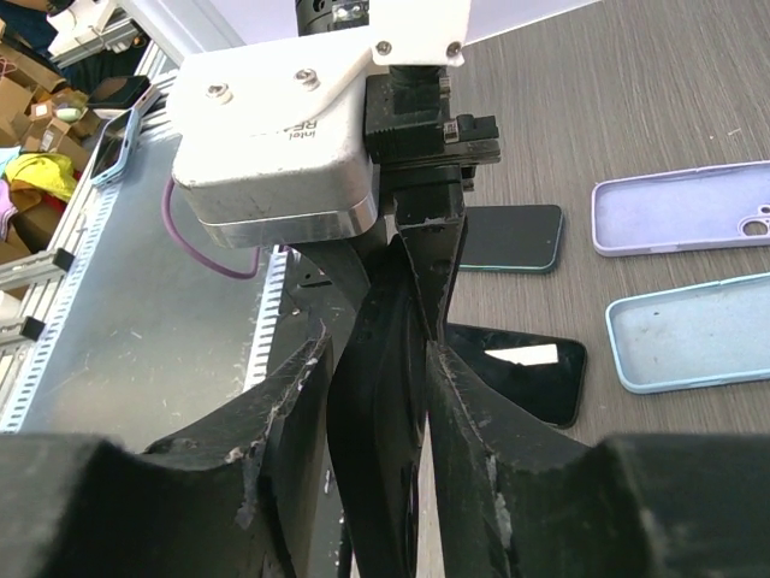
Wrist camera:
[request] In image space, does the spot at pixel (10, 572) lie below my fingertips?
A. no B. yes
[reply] B
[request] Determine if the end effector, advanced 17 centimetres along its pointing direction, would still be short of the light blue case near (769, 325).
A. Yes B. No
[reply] B
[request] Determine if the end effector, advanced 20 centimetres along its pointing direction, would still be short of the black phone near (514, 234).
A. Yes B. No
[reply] A
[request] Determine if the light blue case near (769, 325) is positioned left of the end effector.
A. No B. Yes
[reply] A
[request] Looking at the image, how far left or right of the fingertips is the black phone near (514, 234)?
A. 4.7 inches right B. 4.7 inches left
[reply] A
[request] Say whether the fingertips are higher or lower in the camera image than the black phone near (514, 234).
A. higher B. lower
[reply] B
